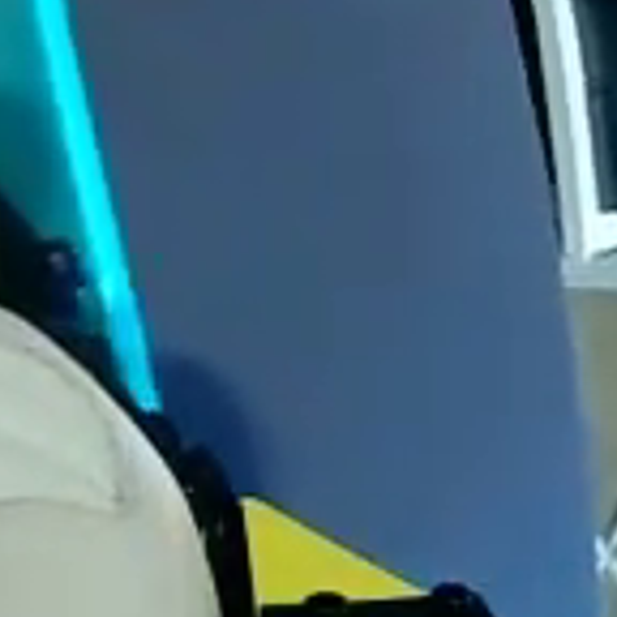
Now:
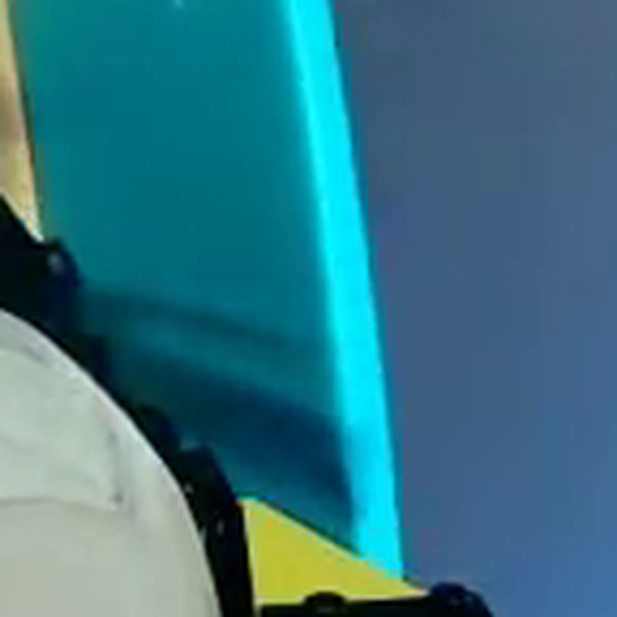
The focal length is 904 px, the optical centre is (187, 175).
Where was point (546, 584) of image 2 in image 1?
[430, 472]
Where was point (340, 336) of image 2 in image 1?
[83, 201]
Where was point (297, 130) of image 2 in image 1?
[48, 81]
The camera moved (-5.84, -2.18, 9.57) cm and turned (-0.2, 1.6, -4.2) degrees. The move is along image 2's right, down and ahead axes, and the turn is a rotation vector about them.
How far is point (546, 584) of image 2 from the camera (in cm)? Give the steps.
Same point in image 1: (430, 472)
Lens distortion: too large to triangulate
Depth ≈ 35.6 cm
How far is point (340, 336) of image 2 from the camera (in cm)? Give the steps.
Same point in image 1: (83, 201)
Lens distortion: small
Corrected for the turn = (83, 201) rotated by (0.2, -1.6, 4.2) degrees = (56, 189)
Parallax in x = 56 - 340 = -284 px
Pixels from centre = 56 - 187 = -131 px
Depth = (focal length × move right - pixels from centre × move ahead) / parallax = (904 × (-5.84) - (-131) × 9.57) / (-284) = (-5279.36 - (-1253.67)) / (-284) = -4025.69 / (-284) = 14.2 cm
